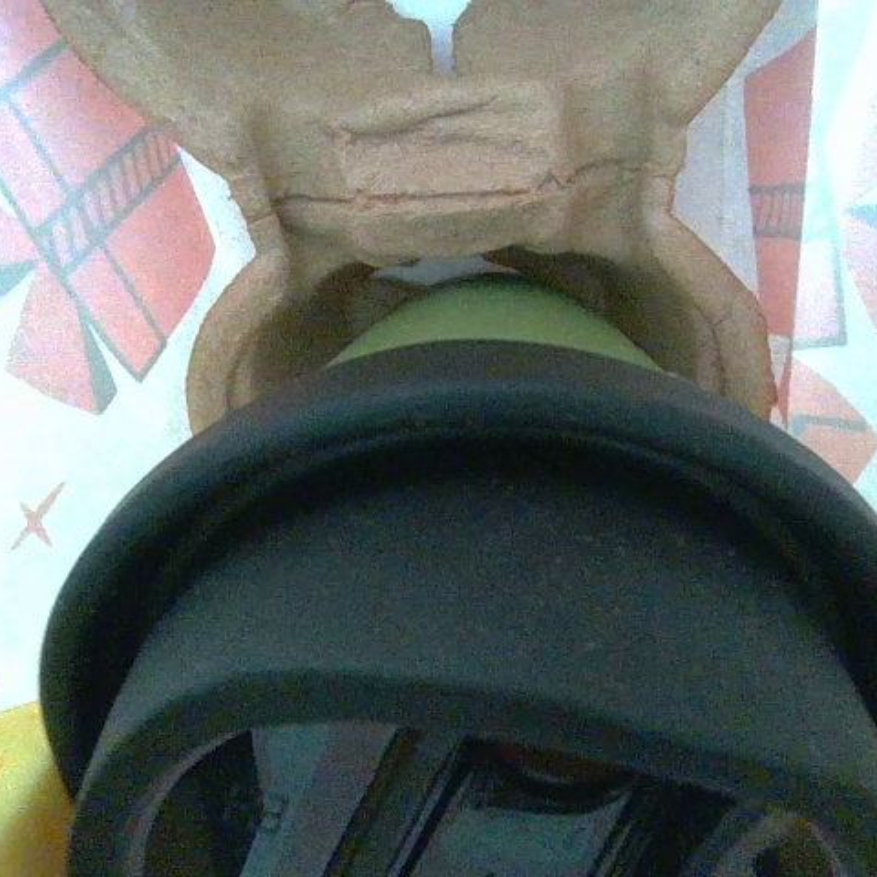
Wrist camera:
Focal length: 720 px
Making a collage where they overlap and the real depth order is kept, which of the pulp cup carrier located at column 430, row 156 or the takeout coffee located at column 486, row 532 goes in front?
The takeout coffee.
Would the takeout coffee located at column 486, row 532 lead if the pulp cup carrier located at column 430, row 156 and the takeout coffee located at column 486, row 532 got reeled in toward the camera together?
Yes.
